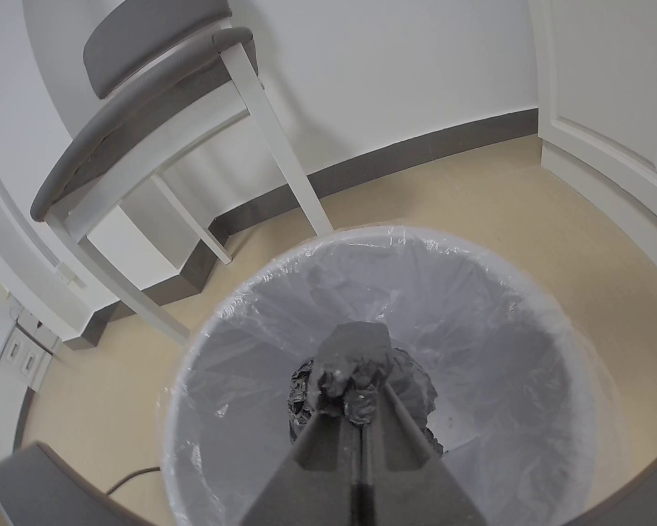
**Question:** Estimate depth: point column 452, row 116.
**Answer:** Approximately 58.4 centimeters

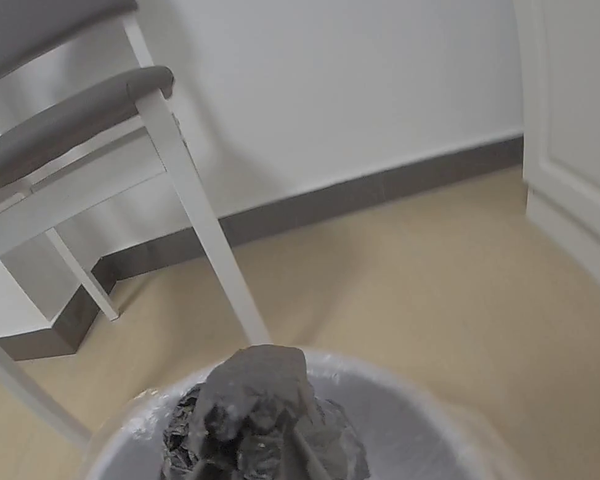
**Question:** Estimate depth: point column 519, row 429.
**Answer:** Approximately 31.1 centimeters

